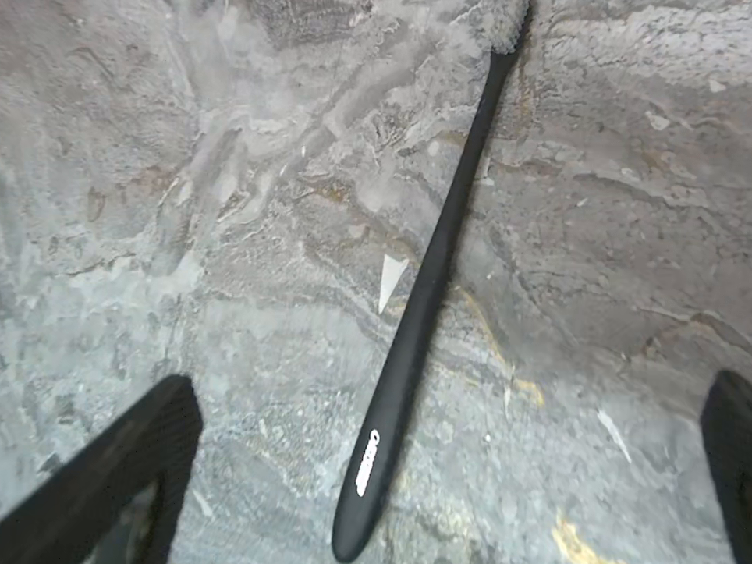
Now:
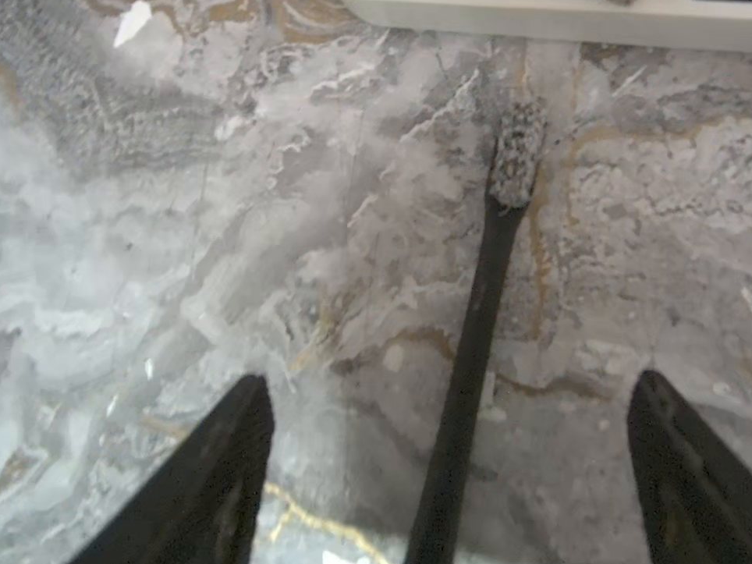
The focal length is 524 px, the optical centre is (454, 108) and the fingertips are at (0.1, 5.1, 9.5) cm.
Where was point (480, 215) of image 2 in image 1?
[489, 65]
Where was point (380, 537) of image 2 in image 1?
[416, 248]
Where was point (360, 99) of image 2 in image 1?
[429, 1]
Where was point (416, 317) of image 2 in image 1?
[449, 125]
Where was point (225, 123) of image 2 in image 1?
[355, 17]
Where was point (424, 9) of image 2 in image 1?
out of view
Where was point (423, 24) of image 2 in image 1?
out of view
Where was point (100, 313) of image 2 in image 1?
[281, 121]
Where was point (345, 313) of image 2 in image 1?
[409, 122]
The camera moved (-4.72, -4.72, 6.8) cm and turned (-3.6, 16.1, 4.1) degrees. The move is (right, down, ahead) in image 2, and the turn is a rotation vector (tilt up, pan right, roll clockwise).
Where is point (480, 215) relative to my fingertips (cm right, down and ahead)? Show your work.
Match in image 1: (489, 65)
Lens distortion: small
Without the rotation = (489, 65) rotated by (3.6, -16.1, -4.1) degrees = (335, 33)
Parallax in y = 33 - 215 = -182 px
Pixels from centre = 33 - 108 = -75 px
Depth = (focal length * move down - pixels from centre * move ahead) / parallax = (524 * (-4.72) - (-75) * 6.8) / (-182) = (-2473.28 - (-510)) / (-182) = -1963.28 / (-182) = 10.8 cm
Right of the camera = (x - centre x) * depth / focal length = (480 - 454) * 10.8 / 524 = 0.5 cm
Down from the camera = (y - centre y) * depth / focal length = (215 - 108) * 10.8 / 524 = 2.2 cm
Offset = (right, down, depth) - fingertips = (0.5, 2.2, 10.8) - (0.1, 5.1, 9.5) = (0.4, -2.9, 1.3) cm
Would closing now pinch that exact spot? no
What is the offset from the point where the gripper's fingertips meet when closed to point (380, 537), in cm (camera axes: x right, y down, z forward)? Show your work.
Match in image 1: (416, 248)
Lens distortion: small
Without the rotation = (416, 248) rotated by (3.6, -16.1, -4.1) degrees = (272, 228)
Parallax in y = 228 - 537 = -309 px
Pixels from centre = 228 - 108 = 120 px
Depth = (focal length * move down - pixels from centre * move ahead) / parallax = (524 * (-4.72) - 120 * 6.8) / (-309) = (-2473.28 - 816) / (-309) = -3289.28 / (-309) = 10.6 cm
Right of the camera ~ -1.5 cm
Down from the camera ~ 8.1 cm
Offset = (right, down, depth) - fingertips = (-1.5, 8.1, 10.6) - (0.1, 5.1, 9.5) = (-1.6, 3.0, 1.1) cm
Would closing now pinch that exact spot? no
